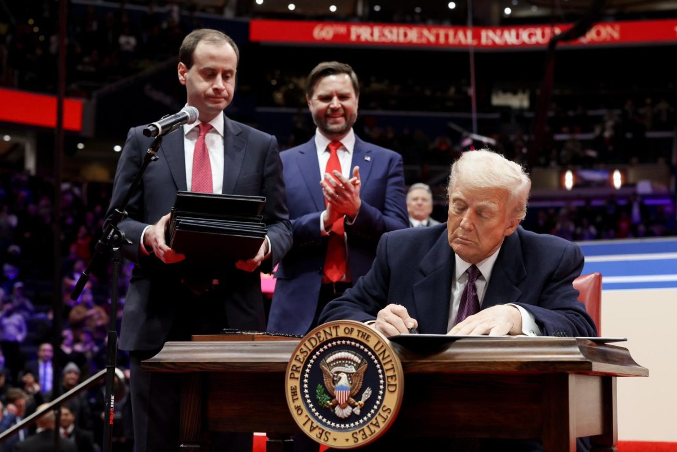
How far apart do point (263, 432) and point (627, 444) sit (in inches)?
81.4

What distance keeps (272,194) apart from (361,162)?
570 mm

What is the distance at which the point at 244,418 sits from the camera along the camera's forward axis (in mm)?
1550

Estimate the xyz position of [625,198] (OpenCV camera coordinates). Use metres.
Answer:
(5.90, -0.56, 16.73)

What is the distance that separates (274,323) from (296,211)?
449mm

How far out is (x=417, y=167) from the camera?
56.0 feet

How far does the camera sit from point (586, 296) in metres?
2.58

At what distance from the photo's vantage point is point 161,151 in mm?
2621

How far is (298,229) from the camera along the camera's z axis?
2900mm

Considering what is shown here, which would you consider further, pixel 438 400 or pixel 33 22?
pixel 33 22

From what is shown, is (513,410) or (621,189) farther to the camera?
(621,189)

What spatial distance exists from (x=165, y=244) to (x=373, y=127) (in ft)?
50.6

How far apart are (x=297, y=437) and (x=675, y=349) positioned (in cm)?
160

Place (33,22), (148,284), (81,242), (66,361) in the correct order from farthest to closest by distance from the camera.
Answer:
1. (33,22)
2. (81,242)
3. (66,361)
4. (148,284)

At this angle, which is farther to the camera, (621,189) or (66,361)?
(621,189)

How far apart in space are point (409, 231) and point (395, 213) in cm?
90

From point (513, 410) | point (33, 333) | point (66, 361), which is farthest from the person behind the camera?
point (33, 333)

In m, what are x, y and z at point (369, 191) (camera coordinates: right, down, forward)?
(0.12, -0.13, 3.10)

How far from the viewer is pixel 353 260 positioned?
2.94 meters

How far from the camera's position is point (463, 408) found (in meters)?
1.41

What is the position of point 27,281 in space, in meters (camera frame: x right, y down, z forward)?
(-4.50, 0.80, 11.78)

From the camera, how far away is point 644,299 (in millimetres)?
3355

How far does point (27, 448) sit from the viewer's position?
6387 mm
